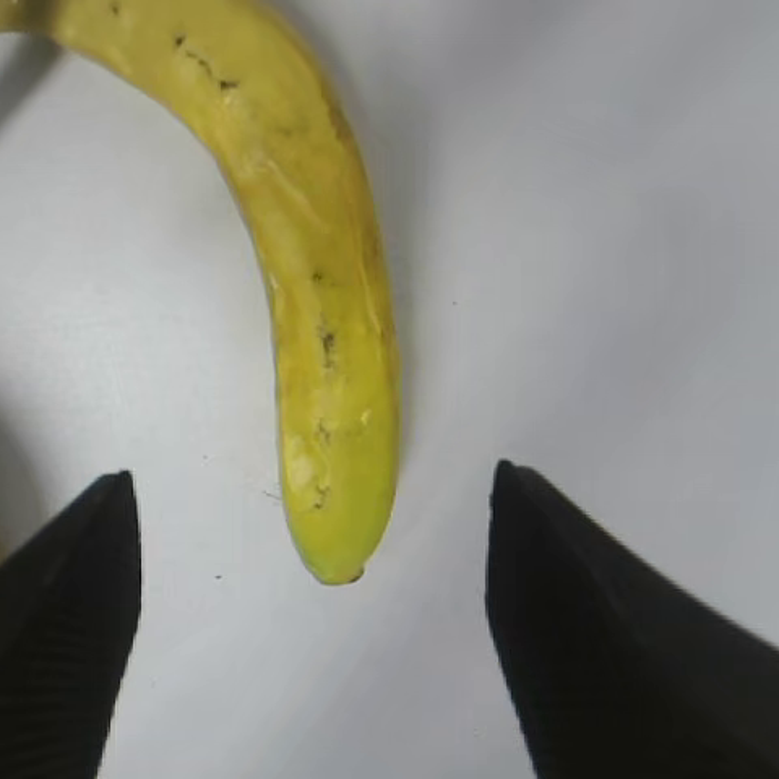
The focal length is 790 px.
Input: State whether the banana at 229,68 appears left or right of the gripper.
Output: I'd say left.
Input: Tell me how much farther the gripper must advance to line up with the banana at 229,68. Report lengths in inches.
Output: 3.8 inches in the pointing direction.
